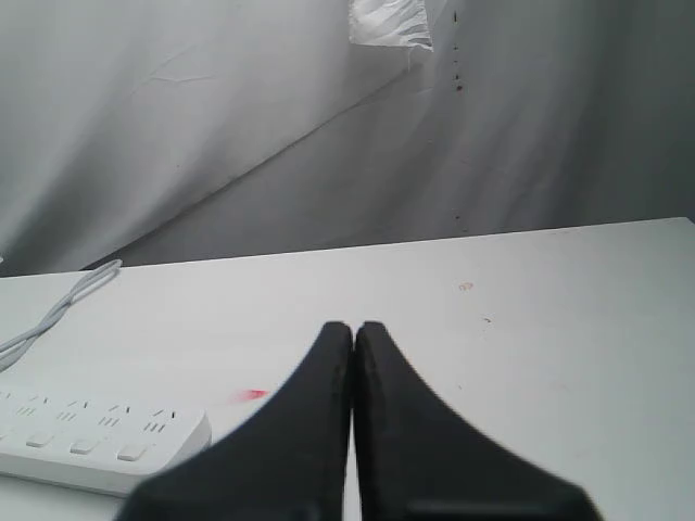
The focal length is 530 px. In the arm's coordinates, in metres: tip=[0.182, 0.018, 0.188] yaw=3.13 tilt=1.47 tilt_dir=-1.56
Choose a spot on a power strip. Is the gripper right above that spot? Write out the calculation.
Power strip: at (92, 437)
Spot straight below the gripper: below the picture
Error right in the picture ≈ -0.215 m
Error up in the picture ≈ 0.197 m
Picture right, in the arm's axes = (cos(yaw), sin(yaw)) = (cos(3.13), sin(3.13)) = (-1.000, 0.012)
Picture up, in the arm's axes = (-sin(yaw), cos(yaw)) = (-0.012, -1.000)
Move = error right * picture right + error up * picture up = -0.215 * (-1.000, 0.012) + 0.197 * (-0.012, -1.000) = (0.213, -0.200) m
Target = tip + move = (0.182, 0.018) + (0.213, -0.200) = (0.395, -0.182) m
Distance to move = sqrt(0.213^2 + (-0.200)^2) = 0.292 m
Lined up (within 0.02 m)? 0.292 >= 0.02, so no
